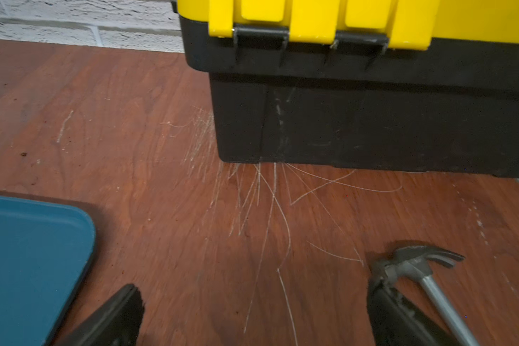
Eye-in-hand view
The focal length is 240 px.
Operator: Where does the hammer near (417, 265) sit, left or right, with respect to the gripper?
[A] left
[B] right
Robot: B
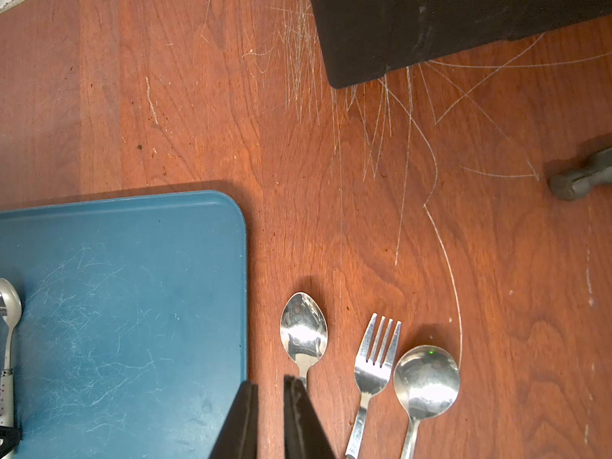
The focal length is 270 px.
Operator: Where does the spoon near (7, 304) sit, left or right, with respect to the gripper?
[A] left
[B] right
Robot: A
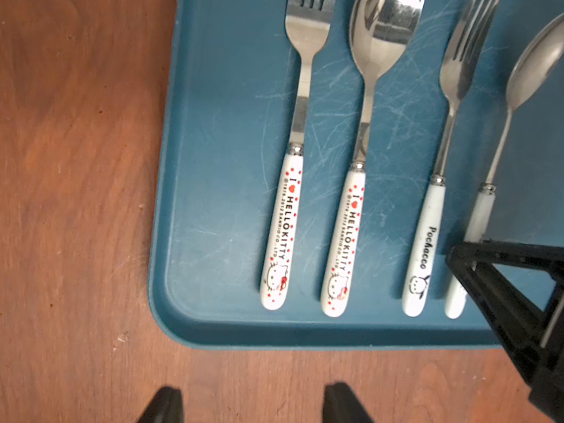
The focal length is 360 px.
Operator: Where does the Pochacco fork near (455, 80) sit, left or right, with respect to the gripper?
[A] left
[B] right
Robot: B
